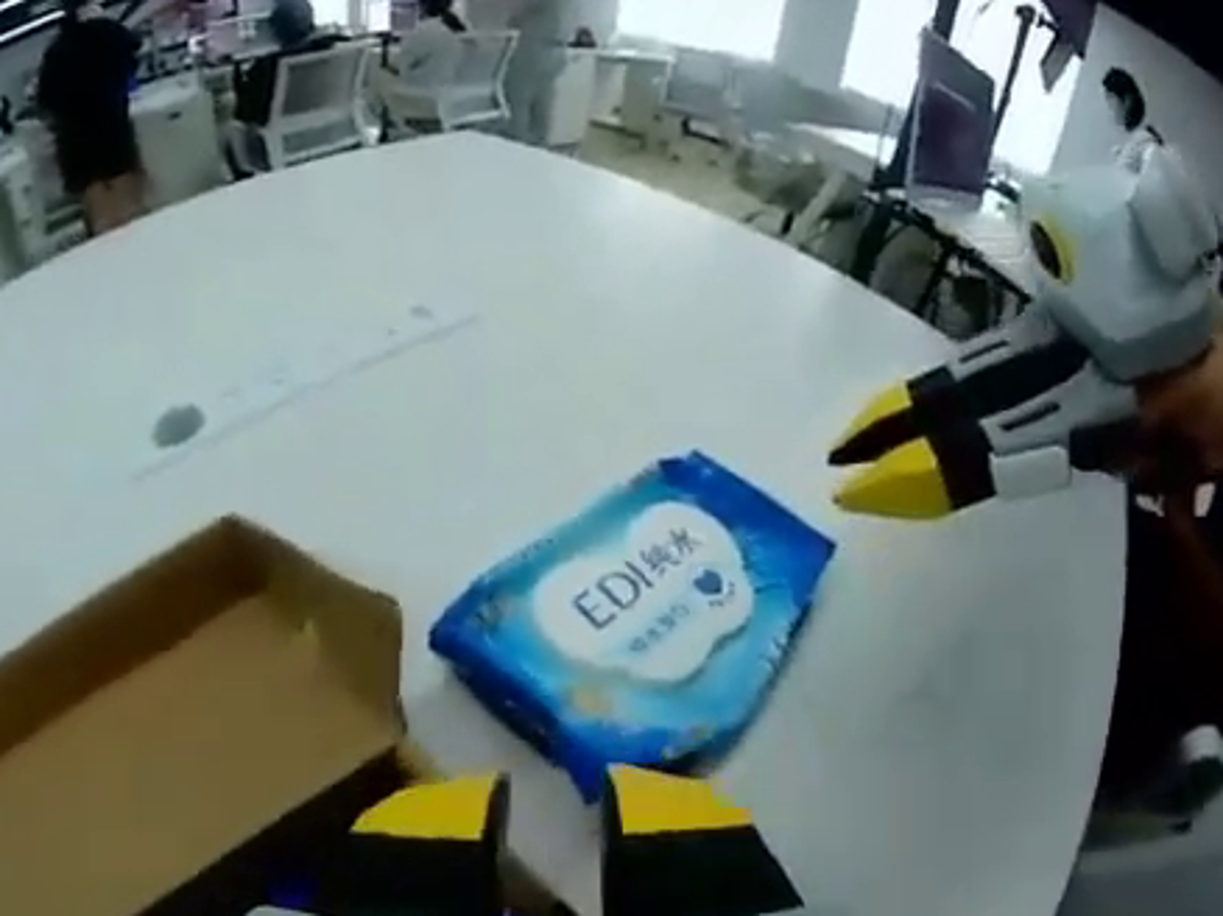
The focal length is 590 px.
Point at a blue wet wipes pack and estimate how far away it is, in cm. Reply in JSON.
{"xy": [629, 640], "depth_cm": 23.3}
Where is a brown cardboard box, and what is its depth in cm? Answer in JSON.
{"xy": [163, 755], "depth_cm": 18.1}
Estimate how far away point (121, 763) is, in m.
0.176
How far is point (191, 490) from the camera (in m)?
0.311
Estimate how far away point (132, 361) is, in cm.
39.5
